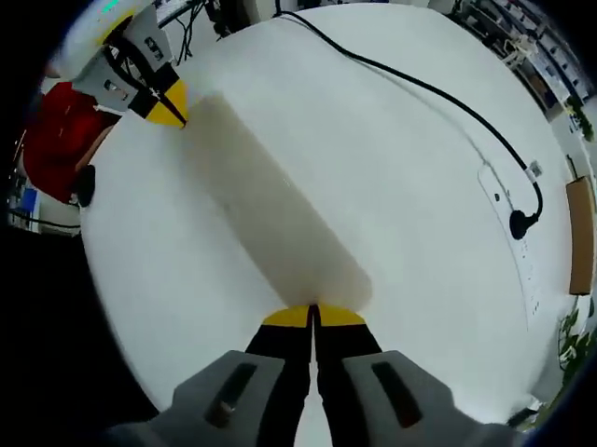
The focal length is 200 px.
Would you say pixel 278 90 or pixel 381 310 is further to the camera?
pixel 278 90

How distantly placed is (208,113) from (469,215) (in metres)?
0.311

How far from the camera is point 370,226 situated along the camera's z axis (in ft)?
0.514

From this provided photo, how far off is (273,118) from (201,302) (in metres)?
0.191

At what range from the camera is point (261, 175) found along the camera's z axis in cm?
16.9

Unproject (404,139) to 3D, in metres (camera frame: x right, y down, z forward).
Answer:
(0.095, -0.078, 0.171)

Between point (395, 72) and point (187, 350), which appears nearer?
point (187, 350)

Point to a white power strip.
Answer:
(506, 201)

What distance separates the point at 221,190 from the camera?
0.168 metres

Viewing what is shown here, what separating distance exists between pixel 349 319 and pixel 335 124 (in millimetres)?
167

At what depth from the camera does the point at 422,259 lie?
0.149m

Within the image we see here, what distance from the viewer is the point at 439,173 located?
0.163 metres

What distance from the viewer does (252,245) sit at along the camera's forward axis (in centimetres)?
15.8

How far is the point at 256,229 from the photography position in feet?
0.524

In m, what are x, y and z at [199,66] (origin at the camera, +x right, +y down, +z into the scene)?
(-0.180, -0.247, 0.213)

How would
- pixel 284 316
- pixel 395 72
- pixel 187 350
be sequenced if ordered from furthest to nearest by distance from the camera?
1. pixel 395 72
2. pixel 187 350
3. pixel 284 316

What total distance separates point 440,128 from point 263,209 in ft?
0.694

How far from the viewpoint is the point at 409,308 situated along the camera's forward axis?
5.57 inches
